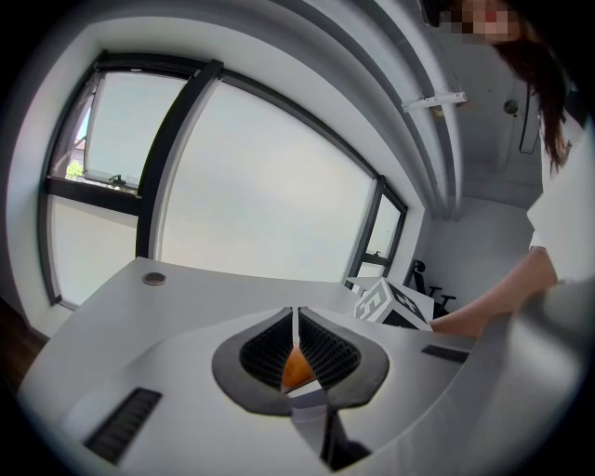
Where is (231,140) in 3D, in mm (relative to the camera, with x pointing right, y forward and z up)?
(-373, 649, 544)

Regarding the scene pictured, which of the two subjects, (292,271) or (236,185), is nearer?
(236,185)

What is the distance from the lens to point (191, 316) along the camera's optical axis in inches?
8.64

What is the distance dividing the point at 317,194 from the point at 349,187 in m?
0.359

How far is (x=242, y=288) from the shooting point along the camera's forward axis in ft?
1.296

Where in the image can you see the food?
(297,372)

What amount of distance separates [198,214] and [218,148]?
37.9 centimetres

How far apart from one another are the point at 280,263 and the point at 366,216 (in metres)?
0.967

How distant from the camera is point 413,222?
63.32 inches

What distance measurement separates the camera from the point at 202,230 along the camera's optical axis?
2.265 feet

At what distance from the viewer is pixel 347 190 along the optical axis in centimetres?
114.6

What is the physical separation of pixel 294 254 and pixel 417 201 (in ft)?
5.408

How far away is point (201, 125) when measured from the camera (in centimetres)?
54.5

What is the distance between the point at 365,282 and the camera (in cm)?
95.8

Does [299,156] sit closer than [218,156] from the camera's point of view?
No

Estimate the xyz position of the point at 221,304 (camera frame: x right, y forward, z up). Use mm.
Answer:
(-182, 294, -160)

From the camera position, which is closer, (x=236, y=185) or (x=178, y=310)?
(x=178, y=310)

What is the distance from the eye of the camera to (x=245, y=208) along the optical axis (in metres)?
0.786
